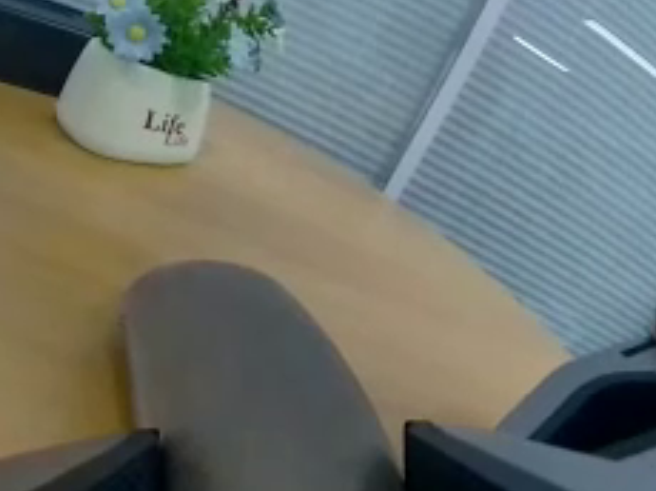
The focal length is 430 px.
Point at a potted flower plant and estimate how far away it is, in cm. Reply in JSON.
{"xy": [181, 18], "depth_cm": 28.9}
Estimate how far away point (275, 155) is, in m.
0.582
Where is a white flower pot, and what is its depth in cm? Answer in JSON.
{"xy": [124, 109], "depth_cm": 31.0}
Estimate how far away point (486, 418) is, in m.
0.246
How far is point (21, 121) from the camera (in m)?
0.311
